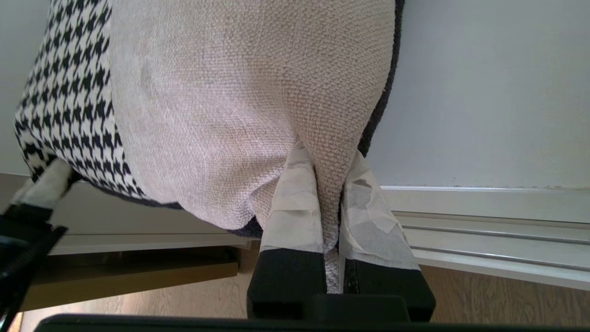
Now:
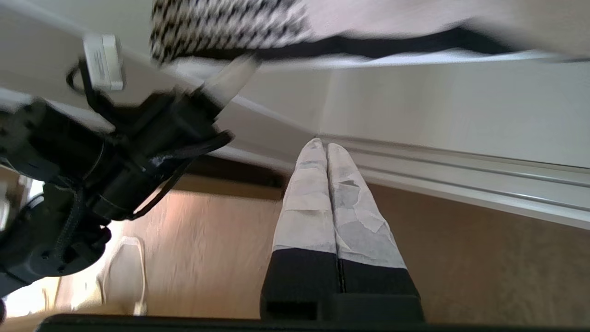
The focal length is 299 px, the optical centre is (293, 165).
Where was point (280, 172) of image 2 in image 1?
[232, 247]
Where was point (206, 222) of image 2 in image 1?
[166, 306]
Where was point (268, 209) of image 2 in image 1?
[227, 284]
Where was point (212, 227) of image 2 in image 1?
[173, 310]
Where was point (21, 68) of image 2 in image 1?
out of view
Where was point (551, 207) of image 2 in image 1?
[487, 260]
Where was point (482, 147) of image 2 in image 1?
[415, 205]
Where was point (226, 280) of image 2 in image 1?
out of view
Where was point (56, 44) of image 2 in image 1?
out of view
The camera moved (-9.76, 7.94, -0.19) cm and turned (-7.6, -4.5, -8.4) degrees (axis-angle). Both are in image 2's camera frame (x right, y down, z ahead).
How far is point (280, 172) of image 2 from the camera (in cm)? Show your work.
In image 1: (232, 247)
Lens distortion: small
With the camera's turn undone = (232, 247) rotated by (7.6, 4.5, 8.4) degrees = (249, 197)
Disparity in x = 249 - 280 = -31 px
Pixels from centre = 249 - 293 = -44 px
Depth = (focal length * move right - pixels from centre * move ahead) / disparity = (299 * (-9.76) - (-44) * (-0.19)) / (-31) = (-2918.24 - 8.36) / (-31) = -2926.6 / (-31) = 94.4 cm
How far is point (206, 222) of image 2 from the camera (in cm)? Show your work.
In image 1: (166, 306)
Lens distortion: small
With the camera's turn undone = (166, 306) rotated by (7.6, 4.5, 8.4) degrees = (183, 240)
Disparity in x = 183 - 206 = -23 px
Pixels from centre = 183 - 293 = -110 px
Depth = (focal length * move right - pixels from centre * move ahead) / disparity = (299 * (-9.76) - (-110) * (-0.19)) / (-23) = (-2918.24 - 20.9) / (-23) = -2939.14 / (-23) = 127.8 cm
